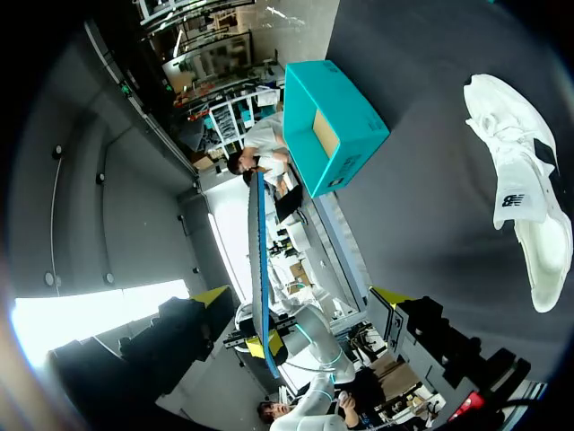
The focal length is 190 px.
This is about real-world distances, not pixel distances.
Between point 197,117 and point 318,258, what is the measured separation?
9.413 feet

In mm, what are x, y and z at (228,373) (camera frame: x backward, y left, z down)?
(-3017, 1662, 3466)

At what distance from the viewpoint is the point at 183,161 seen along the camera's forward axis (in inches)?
154.01

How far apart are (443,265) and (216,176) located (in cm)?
531.6

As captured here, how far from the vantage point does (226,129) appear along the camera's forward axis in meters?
3.23

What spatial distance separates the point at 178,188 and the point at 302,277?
158.55 inches

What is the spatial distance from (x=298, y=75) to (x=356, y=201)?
0.47m

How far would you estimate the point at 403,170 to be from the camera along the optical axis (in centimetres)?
37.9

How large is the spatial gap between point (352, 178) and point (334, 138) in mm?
155

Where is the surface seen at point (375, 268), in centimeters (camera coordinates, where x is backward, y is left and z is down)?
(-72.0, -30.6, 19.8)

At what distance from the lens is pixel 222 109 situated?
2.66 metres

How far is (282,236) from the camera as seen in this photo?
4.12 metres

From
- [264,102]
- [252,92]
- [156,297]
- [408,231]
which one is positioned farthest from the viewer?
[264,102]

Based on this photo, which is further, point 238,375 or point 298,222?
point 238,375

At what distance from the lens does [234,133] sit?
3455 millimetres

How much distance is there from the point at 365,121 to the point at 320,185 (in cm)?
25.2

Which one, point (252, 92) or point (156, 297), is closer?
point (156, 297)

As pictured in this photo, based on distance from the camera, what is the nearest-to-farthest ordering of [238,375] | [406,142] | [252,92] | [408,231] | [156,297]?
1. [406,142]
2. [408,231]
3. [156,297]
4. [252,92]
5. [238,375]

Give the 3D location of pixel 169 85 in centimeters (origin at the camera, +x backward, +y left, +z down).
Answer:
(-263.3, 299.8, -306.7)

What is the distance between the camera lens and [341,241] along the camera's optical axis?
107.3 cm

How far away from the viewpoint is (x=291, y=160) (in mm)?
1393

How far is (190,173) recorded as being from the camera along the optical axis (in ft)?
14.69
